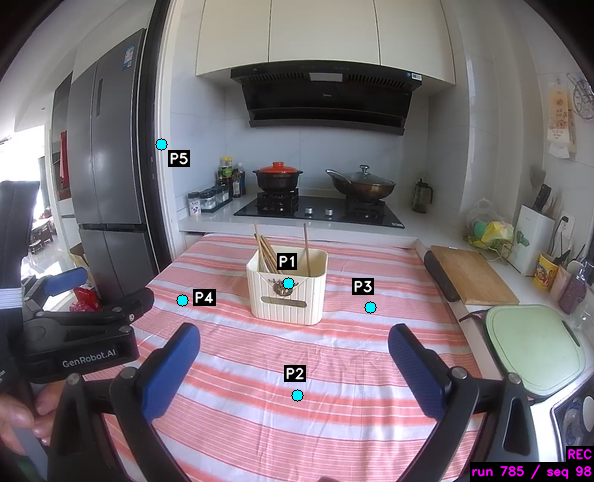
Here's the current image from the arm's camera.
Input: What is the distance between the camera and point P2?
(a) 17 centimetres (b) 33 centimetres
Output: b
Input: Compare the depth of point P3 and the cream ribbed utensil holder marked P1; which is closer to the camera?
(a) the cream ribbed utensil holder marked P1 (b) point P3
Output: a
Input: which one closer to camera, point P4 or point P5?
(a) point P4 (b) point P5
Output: a
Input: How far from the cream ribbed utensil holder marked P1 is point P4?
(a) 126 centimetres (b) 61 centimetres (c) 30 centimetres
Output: c
